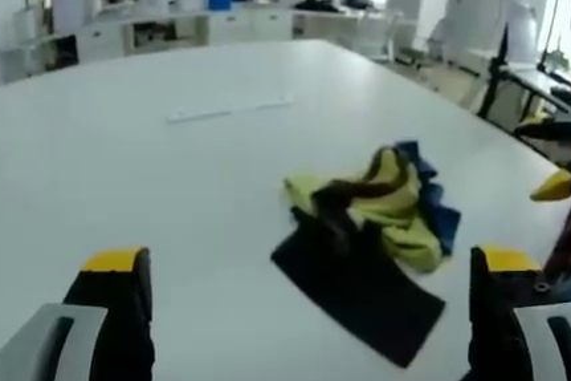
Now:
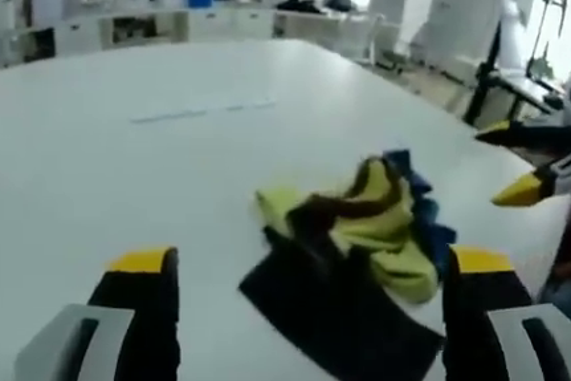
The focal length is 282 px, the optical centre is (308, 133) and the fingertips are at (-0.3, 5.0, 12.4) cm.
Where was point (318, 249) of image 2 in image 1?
[339, 224]
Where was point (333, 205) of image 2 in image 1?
[350, 187]
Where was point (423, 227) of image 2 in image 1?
[428, 207]
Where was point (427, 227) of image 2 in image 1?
[432, 207]
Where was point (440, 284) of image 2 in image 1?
[446, 261]
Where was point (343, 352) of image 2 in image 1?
[358, 311]
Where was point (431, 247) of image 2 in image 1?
[435, 224]
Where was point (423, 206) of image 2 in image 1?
[429, 189]
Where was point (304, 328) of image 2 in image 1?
[325, 292]
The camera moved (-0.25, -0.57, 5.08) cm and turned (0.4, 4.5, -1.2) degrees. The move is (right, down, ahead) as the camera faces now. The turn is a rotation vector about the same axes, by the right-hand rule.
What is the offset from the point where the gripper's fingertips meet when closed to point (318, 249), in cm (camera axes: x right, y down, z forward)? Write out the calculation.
Match in image 1: (339, 224)
Lens distortion: too large to triangulate
Depth ~ 23.6 cm
Right of the camera ~ 0.9 cm
Down from the camera ~ 10.2 cm
From the fingertips = (right, down, depth) - fingertips = (0.9, 10.2, 23.6) - (-0.3, 5.0, 12.4) = (1.2, 5.2, 11.2) cm
If I closed now, would that point be between the fingertips? no
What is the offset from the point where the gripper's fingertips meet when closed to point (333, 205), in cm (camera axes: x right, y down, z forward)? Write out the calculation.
Match in image 1: (350, 187)
Lens distortion: small
Corrected for the turn = (350, 187) rotated by (-0.4, -4.5, 1.2) degrees = (326, 189)
Shift in y = 189 - 205 = -16 px
Pixels from centre = 189 - 133 = 56 px
Depth = (focal length * move down - pixels from centre * move ahead) / shift = (282 * (-0.57) - 56 * 5.08) / (-16) = (-160.74 - 284.48) / (-16) = -445.22 / (-16) = 27.8 cm
Right of the camera = (x - centre x) * depth / focal length = (333 - 308) * 27.8 / 282 = 2.5 cm
Down from the camera = (y - centre y) * depth / focal length = (205 - 133) * 27.8 / 282 = 7.1 cm
From the fingertips = (right, down, depth) - fingertips = (2.5, 7.1, 27.8) - (-0.3, 5.0, 12.4) = (2.8, 2.1, 15.4) cm
If I closed now, would that point be between the fingertips? no
